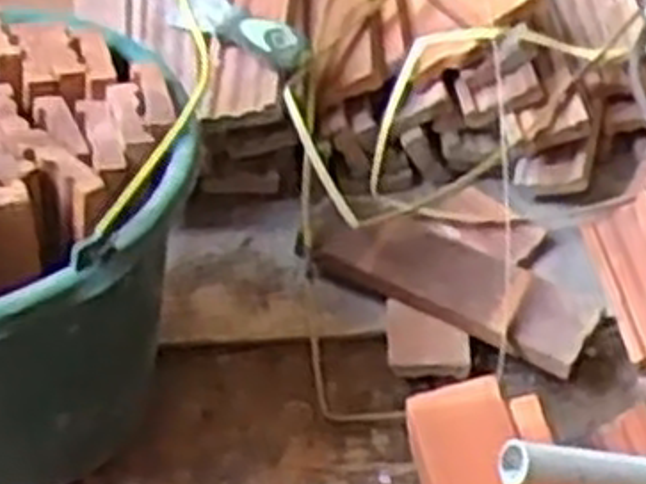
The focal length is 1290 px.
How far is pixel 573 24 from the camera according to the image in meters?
1.066

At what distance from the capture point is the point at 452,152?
41.58 inches

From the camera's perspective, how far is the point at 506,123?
1.010 m

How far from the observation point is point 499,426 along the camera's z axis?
80.9 cm

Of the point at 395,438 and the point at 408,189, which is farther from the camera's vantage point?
the point at 408,189

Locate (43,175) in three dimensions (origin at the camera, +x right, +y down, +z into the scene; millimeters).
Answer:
(-161, -38, 744)

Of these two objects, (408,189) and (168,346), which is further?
(408,189)

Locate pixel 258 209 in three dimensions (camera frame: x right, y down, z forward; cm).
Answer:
(-5.2, -2.7, 105.2)

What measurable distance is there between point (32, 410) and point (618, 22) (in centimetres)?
60.2

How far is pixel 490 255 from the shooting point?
38.81 inches

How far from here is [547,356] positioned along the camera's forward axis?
916mm

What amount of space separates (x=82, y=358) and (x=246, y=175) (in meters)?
0.318

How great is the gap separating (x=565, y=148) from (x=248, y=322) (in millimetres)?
289

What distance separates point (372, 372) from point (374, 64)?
24.0 centimetres

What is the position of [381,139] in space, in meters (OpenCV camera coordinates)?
(0.046, -0.080, 1.022)

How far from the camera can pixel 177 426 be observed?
920mm

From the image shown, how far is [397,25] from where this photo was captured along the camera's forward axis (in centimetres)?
103.0

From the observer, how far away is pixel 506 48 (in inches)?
39.91

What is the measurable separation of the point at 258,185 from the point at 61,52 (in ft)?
0.866

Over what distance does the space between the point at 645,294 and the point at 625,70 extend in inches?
8.02
